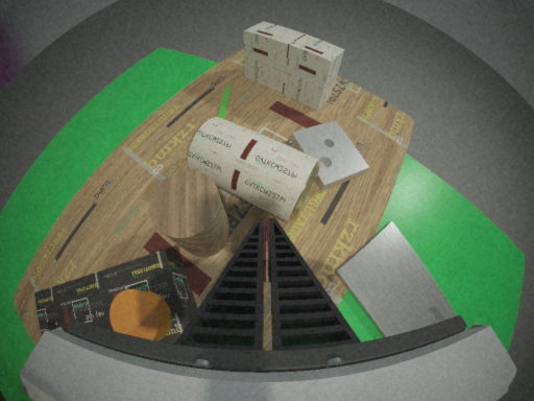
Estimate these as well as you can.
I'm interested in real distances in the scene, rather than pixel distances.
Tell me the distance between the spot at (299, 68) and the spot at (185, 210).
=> 9 inches
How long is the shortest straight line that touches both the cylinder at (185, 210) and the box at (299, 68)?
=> 8 inches
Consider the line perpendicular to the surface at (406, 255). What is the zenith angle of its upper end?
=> 0 degrees
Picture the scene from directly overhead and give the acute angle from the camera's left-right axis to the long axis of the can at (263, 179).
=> 28 degrees
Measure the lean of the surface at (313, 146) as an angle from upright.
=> 90 degrees
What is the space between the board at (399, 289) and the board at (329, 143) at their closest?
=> 3 inches
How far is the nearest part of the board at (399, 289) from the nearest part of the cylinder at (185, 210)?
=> 4 inches
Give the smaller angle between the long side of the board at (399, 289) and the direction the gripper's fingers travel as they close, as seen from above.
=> 56 degrees
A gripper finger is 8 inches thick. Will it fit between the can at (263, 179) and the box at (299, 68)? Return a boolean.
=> false
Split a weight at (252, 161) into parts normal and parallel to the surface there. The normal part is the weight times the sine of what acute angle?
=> 69 degrees
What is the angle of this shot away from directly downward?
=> 24 degrees
